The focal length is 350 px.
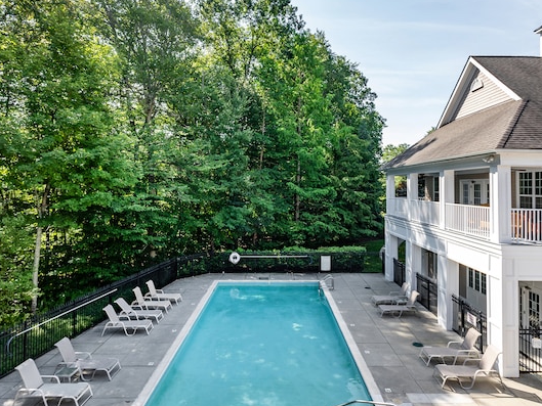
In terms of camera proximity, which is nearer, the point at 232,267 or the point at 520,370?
the point at 520,370

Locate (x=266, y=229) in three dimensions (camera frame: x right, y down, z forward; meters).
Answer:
(-0.28, 1.98, 25.75)

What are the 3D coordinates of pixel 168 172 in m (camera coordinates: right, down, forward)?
(-5.89, -1.78, 20.15)

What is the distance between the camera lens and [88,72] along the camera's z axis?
16.6m

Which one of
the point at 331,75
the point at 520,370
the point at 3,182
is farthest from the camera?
the point at 331,75

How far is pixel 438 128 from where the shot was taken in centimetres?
1907

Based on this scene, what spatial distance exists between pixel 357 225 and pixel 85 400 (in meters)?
25.9

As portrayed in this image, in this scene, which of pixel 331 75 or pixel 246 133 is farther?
pixel 331 75

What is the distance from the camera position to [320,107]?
25224 mm

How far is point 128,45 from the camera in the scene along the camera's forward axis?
21.7 metres

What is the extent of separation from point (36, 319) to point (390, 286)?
51.5 feet

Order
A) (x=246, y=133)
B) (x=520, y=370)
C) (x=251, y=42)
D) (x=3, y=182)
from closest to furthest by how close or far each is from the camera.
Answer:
(x=520, y=370) → (x=3, y=182) → (x=246, y=133) → (x=251, y=42)

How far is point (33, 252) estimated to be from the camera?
18.5 m

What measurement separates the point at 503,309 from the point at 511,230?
7.19 ft

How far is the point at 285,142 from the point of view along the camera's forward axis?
25403mm

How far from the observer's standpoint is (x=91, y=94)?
16593mm

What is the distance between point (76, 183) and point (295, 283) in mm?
12232

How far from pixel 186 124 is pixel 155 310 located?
1498 centimetres

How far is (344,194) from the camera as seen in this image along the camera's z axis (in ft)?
91.3

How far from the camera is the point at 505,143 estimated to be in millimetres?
9012

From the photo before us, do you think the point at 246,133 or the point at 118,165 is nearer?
the point at 118,165

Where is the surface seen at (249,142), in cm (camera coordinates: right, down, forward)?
(-157, -449, 2563)

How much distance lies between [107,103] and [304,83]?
13.4 metres
